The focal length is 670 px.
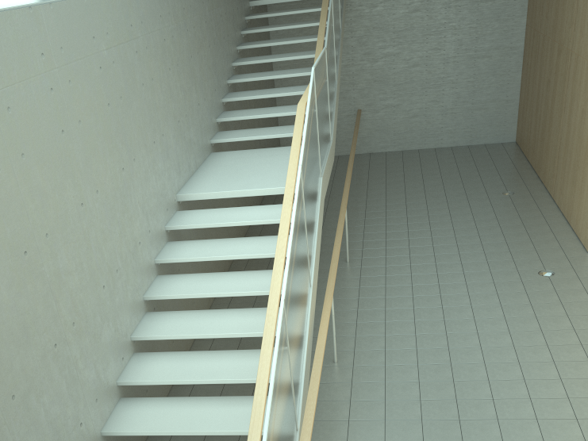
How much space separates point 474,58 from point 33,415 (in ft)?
39.2

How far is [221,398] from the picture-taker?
207 inches

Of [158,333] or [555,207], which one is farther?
[555,207]

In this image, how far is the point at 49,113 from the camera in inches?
190

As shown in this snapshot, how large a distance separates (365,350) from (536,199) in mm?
5269

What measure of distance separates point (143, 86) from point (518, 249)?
17.3 feet

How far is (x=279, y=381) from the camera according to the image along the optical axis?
13.4 feet

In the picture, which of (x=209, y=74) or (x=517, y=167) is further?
(x=517, y=167)

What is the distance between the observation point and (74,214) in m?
5.00

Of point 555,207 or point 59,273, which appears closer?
point 59,273

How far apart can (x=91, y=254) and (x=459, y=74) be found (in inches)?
416

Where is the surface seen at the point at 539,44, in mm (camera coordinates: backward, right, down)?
(-12516, 4046, -2748)

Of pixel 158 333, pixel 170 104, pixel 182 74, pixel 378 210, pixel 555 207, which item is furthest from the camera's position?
pixel 378 210

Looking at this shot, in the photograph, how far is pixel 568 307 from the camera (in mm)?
7573

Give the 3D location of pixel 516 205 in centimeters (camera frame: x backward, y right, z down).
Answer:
(-1093, 341, -19)

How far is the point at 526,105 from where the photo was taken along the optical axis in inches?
531

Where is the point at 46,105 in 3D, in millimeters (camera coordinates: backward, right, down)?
(-4790, -1644, -729)

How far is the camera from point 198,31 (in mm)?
8975

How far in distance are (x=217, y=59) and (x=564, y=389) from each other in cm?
627

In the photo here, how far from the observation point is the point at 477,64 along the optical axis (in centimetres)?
1414

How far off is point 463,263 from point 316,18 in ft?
22.7

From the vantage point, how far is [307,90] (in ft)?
25.2

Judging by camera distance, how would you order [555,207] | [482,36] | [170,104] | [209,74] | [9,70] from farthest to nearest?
[482,36] → [555,207] → [209,74] → [170,104] → [9,70]
